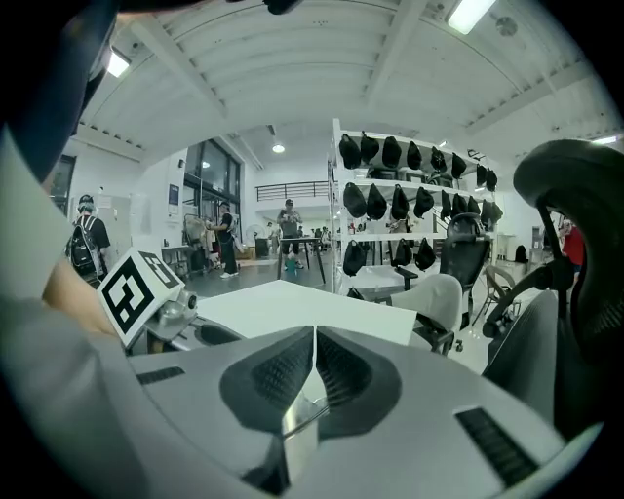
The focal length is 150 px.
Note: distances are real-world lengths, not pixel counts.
[INFO] pixel column 183, row 258 distance from pixel column 361, row 326: 3.94 m
[INFO] pixel column 202, row 262 distance from pixel column 341, row 175: 3.85 m
[INFO] pixel column 392, row 181 distance from pixel column 372, row 275: 0.82 m
